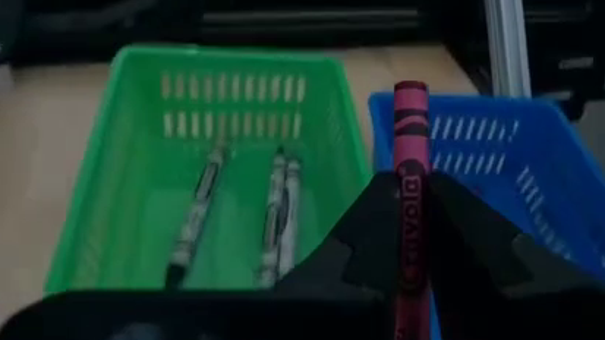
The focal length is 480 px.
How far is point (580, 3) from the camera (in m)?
0.460
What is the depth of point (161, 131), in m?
0.252
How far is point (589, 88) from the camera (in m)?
0.499
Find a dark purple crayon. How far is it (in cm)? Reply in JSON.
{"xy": [410, 145], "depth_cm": 9.9}
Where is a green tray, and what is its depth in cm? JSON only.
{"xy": [123, 183], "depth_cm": 20.8}
